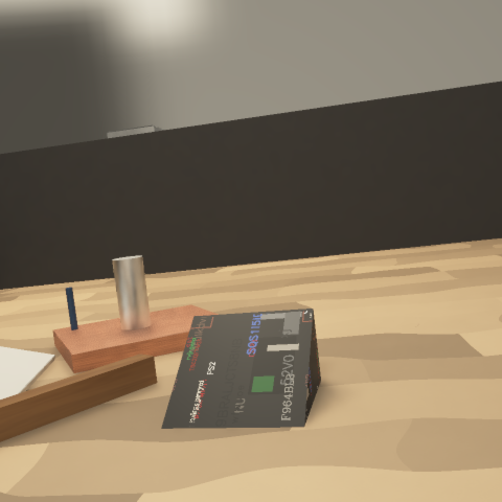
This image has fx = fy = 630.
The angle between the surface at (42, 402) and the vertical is 0°.
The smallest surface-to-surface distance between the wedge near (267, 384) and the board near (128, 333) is 84 millimeters.
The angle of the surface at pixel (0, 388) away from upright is 74°.
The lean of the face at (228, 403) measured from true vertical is 59°.
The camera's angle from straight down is 85°.
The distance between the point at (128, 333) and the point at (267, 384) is 183 millimeters.
